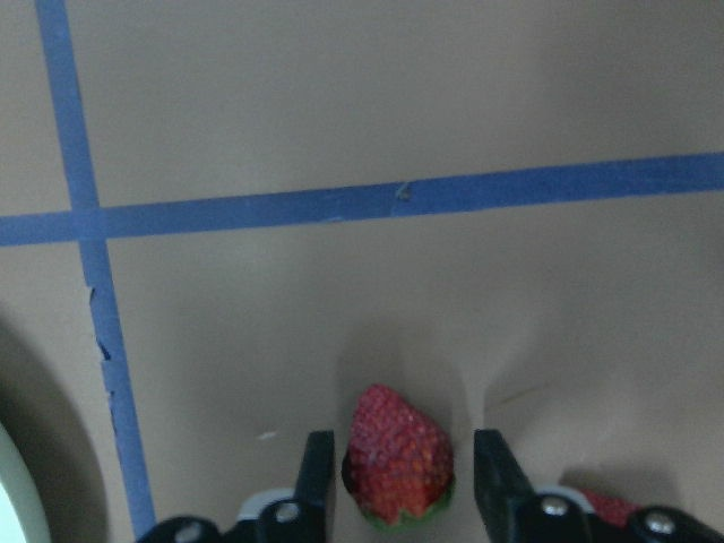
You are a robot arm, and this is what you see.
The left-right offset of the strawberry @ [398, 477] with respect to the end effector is 0.3 cm to the left.
